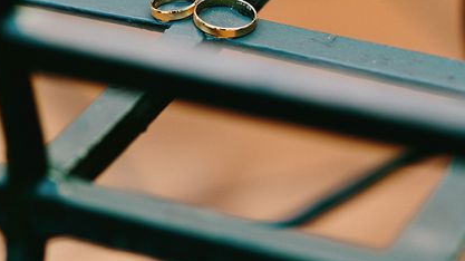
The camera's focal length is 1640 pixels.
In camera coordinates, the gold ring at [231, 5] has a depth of 57.0 cm.
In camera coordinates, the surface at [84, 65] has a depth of 45.9 cm.
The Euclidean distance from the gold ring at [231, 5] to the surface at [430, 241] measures 12.2 cm.
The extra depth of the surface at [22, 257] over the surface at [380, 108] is 8.4 cm.
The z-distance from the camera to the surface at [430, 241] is 48.9 cm.
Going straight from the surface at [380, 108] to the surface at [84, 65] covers 8.4 cm.
